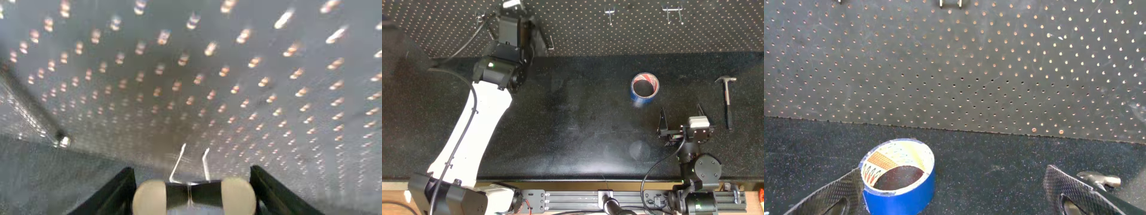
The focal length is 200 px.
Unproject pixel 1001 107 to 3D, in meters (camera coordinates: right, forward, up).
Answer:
(0.085, 0.350, 0.004)

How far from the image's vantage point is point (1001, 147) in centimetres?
34.1

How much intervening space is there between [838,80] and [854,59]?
5.3cm

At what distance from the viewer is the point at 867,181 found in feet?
0.78

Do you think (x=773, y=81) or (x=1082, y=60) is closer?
(x=1082, y=60)

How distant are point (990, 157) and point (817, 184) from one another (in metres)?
0.25

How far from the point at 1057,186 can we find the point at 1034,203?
0.20 meters

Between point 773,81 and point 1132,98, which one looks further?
point 773,81

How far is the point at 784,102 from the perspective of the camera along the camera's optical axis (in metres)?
0.38

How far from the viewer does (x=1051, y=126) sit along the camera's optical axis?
1.176ft

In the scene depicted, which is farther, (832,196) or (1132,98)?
(1132,98)

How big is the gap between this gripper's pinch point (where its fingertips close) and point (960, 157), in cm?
22.1

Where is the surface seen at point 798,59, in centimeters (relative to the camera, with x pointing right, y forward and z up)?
(-27.1, 33.8, 8.7)

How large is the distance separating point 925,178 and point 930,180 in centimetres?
1.6

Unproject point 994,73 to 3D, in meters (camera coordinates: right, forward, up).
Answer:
(0.068, 0.324, 0.060)

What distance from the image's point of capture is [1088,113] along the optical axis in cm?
34.5

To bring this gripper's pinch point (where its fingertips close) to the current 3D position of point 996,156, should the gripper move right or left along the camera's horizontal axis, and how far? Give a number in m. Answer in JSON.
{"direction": "right", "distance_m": 0.070}

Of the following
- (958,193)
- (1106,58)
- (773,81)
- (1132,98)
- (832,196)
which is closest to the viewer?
(832,196)

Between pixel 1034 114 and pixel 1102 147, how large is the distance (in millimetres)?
136

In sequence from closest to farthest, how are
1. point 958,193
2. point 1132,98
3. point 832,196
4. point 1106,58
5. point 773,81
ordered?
point 832,196 → point 958,193 → point 1106,58 → point 1132,98 → point 773,81

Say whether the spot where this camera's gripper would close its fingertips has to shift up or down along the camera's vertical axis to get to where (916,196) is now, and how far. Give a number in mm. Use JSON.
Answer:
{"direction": "down", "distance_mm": 65}

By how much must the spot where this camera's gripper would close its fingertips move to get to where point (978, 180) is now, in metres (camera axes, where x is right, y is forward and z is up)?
(0.035, 0.179, -0.071)

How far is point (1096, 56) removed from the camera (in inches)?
11.96

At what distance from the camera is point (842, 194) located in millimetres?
79

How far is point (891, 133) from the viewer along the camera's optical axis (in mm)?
362

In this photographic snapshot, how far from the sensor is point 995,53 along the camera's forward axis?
311 millimetres

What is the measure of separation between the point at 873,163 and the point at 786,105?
27.3 cm
